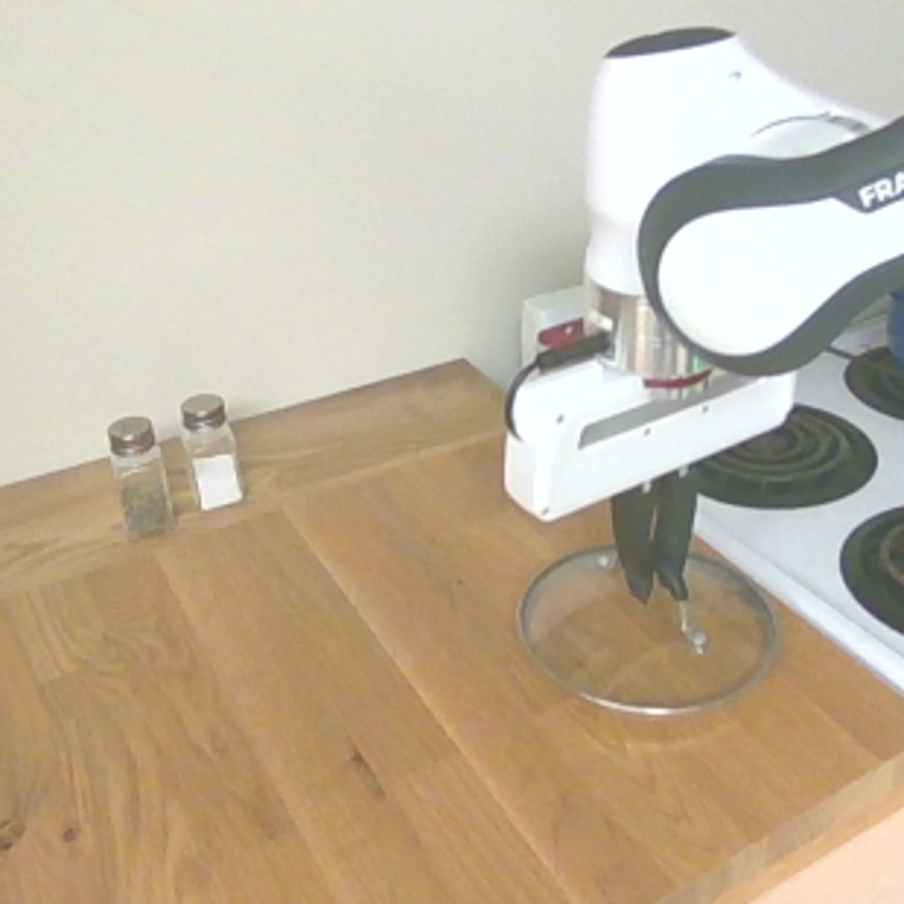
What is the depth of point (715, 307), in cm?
49.7
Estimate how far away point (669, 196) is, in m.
0.51
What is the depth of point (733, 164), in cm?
49.4
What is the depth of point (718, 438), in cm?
70.7
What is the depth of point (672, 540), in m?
0.73
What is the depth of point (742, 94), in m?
0.58
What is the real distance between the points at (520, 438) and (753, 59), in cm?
23.4
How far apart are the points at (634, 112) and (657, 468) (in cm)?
21.5
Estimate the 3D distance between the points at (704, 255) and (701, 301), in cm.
2.1
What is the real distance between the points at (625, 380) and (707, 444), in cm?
8.8
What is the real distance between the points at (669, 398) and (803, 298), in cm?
19.9
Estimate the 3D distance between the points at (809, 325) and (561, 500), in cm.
21.0
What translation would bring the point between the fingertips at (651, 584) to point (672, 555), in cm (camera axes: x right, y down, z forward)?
1.1, -2.1, -1.5
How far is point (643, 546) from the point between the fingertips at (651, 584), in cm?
4.7
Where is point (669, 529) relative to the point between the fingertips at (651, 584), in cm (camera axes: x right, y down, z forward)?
0.9, -4.0, -2.6
